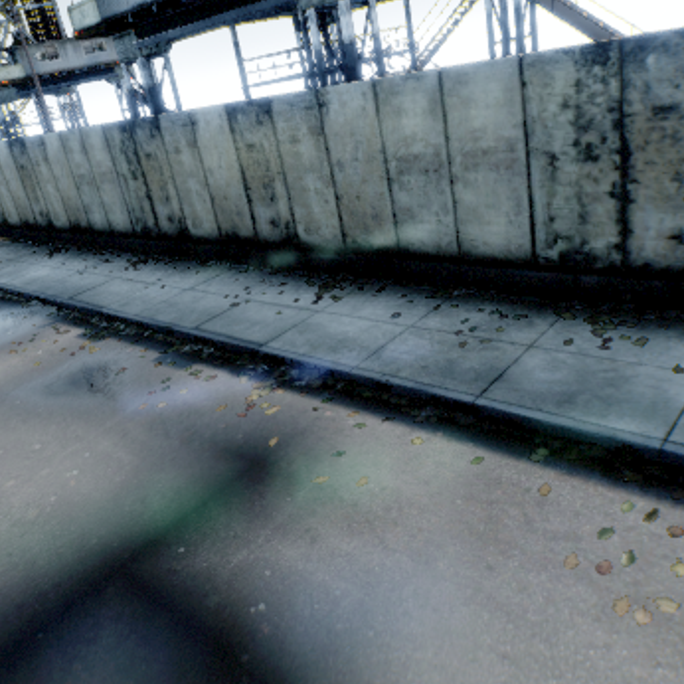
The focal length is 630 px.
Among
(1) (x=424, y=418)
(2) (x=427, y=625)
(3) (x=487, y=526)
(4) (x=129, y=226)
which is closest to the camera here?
(2) (x=427, y=625)

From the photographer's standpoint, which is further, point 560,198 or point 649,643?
point 560,198

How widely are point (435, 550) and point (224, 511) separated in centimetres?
226

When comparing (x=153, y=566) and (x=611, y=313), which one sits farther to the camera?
(x=611, y=313)

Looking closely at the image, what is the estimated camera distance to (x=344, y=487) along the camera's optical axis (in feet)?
22.0

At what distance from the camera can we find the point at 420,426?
7512 millimetres

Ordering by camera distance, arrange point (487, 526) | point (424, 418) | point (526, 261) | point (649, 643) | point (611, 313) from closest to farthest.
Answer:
1. point (649, 643)
2. point (487, 526)
3. point (424, 418)
4. point (611, 313)
5. point (526, 261)

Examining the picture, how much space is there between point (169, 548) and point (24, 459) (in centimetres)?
326

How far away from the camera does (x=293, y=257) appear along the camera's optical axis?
1276cm

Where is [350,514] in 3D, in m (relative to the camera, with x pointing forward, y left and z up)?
(6.32, -0.06, -1.67)

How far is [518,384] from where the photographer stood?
7.59 metres

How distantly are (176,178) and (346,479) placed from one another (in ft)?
32.2

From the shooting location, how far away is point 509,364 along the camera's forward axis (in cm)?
804

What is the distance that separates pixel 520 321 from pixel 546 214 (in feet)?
5.07

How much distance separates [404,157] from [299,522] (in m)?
6.22

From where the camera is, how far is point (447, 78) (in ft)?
29.6

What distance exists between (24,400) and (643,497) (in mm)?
8798

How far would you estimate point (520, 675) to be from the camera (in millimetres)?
4605

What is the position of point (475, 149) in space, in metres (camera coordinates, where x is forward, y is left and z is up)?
(9.27, -1.92, 2.84)

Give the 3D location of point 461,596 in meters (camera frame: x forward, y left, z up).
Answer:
(5.27, -0.93, -2.01)

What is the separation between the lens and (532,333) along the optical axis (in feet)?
28.5

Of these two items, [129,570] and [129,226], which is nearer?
[129,570]

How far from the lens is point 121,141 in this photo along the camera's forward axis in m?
15.0
